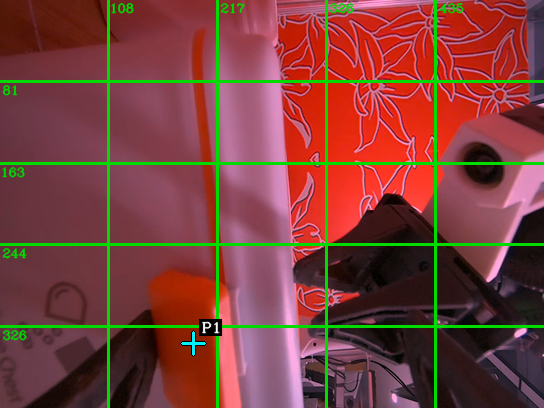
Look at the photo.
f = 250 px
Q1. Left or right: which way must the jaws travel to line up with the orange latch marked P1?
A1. Left

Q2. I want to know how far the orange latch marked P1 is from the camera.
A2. 0.077 m

